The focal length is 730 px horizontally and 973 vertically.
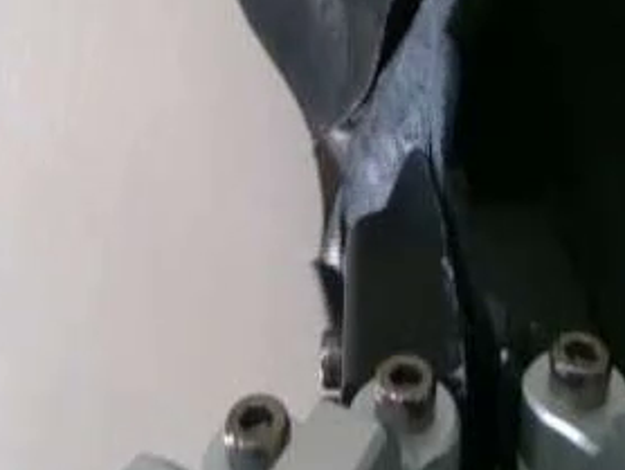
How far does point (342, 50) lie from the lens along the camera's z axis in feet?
0.495

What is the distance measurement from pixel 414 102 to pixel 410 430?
5.5cm

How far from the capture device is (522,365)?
0.093m

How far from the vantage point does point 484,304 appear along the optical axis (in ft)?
0.334

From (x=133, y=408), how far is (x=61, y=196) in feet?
0.324

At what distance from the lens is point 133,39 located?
258mm

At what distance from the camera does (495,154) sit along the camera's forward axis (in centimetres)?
13.1

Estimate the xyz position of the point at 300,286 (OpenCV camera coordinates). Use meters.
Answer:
(-0.004, 0.014, 0.270)

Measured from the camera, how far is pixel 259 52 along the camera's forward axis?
230 mm

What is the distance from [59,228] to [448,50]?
0.847 ft

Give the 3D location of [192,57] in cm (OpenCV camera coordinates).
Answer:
(-4.0, -4.5, 24.6)

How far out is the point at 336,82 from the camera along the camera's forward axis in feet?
0.504

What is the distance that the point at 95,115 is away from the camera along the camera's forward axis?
0.948 feet

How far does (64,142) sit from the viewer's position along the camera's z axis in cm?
30.9

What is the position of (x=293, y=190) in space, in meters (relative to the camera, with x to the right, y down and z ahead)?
(-0.006, -0.012, 0.250)

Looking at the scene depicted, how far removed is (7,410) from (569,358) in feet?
1.458
